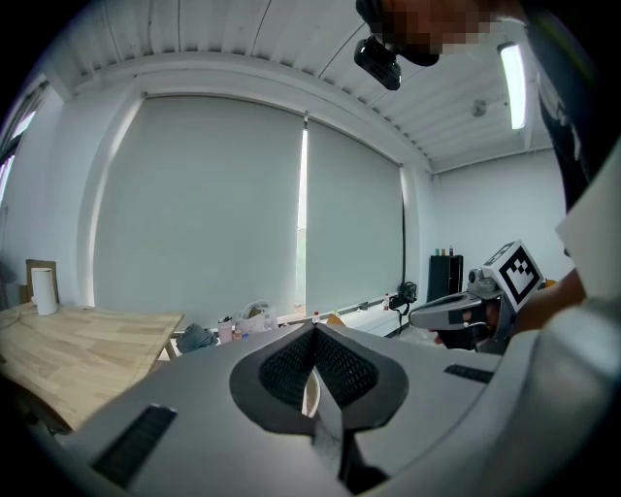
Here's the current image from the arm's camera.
> From where this photo was taken, how far away is the spot at pixel (418, 259)? (Unit: m) Leave out the unit.
1.87
> Which of the spot at pixel (191, 342) and the spot at pixel (310, 175) is the camera farther from?
spot at pixel (310, 175)
> depth check: the spot at pixel (180, 233) vs the spot at pixel (438, 188), which is farther
spot at pixel (438, 188)
